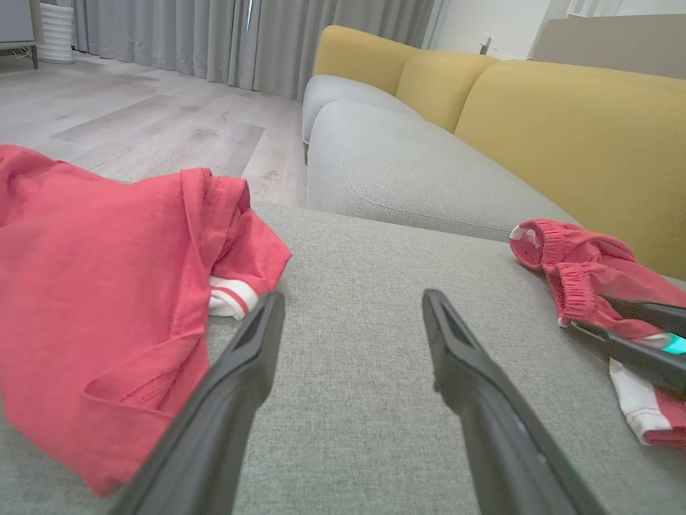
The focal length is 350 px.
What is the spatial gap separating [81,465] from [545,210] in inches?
31.79

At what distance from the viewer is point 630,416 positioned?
202mm

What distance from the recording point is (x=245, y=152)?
1.70m

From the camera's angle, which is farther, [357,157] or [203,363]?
[357,157]

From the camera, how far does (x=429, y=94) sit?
189.4 cm

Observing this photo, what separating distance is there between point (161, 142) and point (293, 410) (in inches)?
66.25

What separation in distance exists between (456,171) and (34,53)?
2.75 meters

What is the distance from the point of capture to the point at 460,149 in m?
1.05

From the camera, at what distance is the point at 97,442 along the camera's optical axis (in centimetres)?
11.7

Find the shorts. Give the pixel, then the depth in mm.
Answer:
(581,265), 293 mm

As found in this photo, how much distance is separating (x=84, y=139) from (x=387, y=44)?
197.8cm

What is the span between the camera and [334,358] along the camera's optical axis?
0.20 m

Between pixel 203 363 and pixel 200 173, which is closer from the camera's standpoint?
pixel 203 363

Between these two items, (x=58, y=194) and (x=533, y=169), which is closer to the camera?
(x=58, y=194)

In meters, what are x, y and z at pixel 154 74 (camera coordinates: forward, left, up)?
(2.883, 1.512, 1.475)

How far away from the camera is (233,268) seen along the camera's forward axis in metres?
0.23

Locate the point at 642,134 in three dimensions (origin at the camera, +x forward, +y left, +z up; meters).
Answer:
(0.705, -0.619, 0.255)

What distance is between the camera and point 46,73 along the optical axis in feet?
7.04
